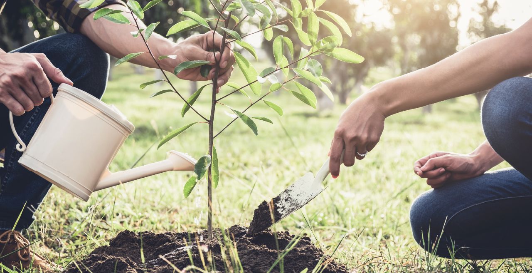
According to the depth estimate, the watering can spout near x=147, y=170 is 109cm from the camera.
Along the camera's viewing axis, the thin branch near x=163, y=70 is 112cm out.
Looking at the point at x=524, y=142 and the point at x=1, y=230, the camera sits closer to the point at x=524, y=142.
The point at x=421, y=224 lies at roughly 132cm from the camera.
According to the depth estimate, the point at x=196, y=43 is 119cm from the camera.
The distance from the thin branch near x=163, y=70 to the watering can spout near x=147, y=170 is 21cm.
